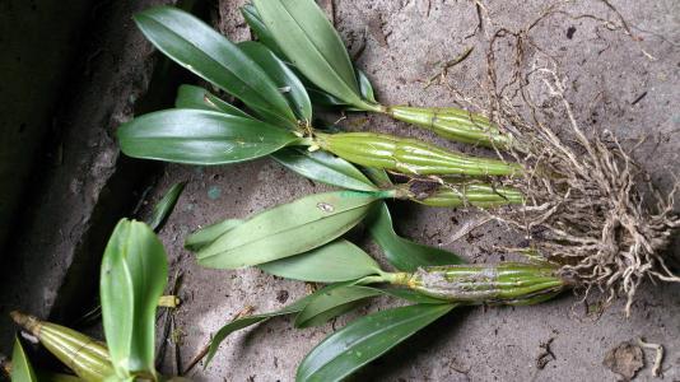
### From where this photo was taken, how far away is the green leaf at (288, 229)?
About 0.746 m from the camera.

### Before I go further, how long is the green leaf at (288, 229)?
0.125 m, roughly.

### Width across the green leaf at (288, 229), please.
Close to 0.034 m.

